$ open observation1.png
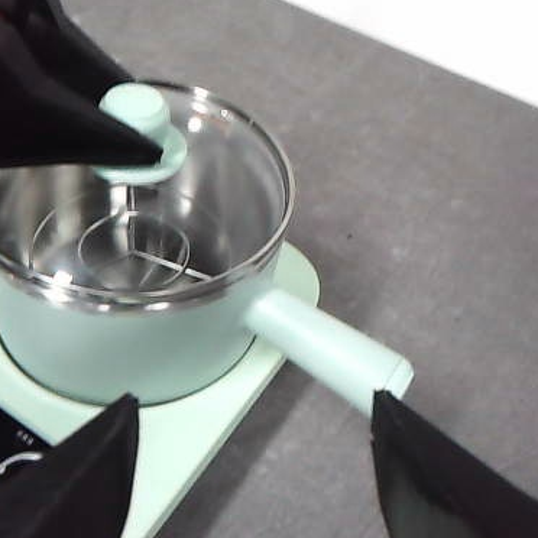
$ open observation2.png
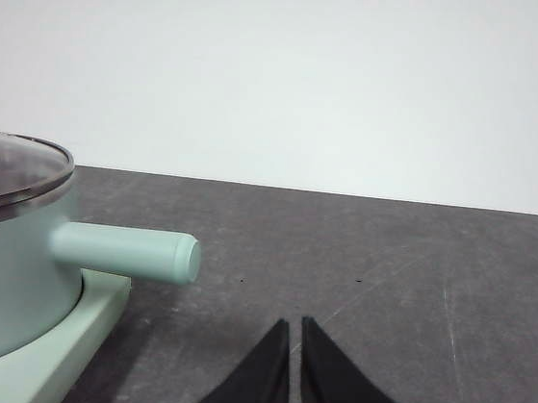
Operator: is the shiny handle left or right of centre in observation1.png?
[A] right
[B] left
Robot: A
